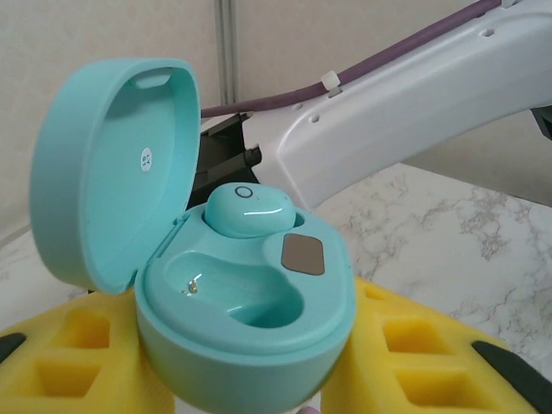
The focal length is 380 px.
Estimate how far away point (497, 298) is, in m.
0.475
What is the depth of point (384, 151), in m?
0.213
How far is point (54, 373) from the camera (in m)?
0.059
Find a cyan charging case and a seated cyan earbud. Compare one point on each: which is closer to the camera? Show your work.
Cyan charging case: at (314, 337), depth ~ 5.6 cm
Seated cyan earbud: at (248, 209), depth ~ 8.9 cm
Compare the depths: 5.6 < 8.9
Answer: cyan charging case
